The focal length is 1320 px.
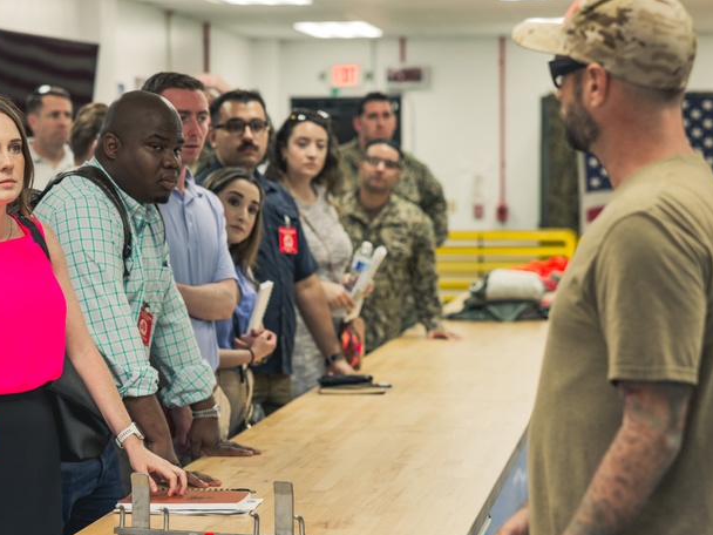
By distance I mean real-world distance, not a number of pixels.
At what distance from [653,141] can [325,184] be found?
3.25 meters

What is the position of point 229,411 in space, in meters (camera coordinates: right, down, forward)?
(-0.36, 0.40, 3.69)

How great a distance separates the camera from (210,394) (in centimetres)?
320

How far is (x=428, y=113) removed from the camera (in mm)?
13030

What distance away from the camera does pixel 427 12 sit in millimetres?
10891

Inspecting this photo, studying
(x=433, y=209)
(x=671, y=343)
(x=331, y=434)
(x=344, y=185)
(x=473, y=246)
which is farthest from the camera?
(x=473, y=246)

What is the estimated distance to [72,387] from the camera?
8.62 ft

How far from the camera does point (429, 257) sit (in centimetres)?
580

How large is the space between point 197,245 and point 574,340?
2007 millimetres

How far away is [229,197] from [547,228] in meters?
8.63

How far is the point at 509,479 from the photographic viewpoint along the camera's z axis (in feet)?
11.9

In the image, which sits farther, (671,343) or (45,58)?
(45,58)

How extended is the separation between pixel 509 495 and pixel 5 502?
1.65 meters

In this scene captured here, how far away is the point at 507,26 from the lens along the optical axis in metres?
12.0

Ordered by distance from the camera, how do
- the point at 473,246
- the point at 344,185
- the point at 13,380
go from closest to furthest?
1. the point at 13,380
2. the point at 344,185
3. the point at 473,246

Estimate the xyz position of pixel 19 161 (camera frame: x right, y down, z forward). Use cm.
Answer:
(-66, -21, 258)

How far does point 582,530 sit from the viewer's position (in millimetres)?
1609

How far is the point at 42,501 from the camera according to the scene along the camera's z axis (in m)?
2.58

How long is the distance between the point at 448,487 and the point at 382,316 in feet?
9.99

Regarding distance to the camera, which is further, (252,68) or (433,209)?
(252,68)

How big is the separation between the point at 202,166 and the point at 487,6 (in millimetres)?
5784

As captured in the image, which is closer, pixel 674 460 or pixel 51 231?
pixel 674 460

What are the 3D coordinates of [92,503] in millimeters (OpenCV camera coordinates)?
(-605, 541, 2999)
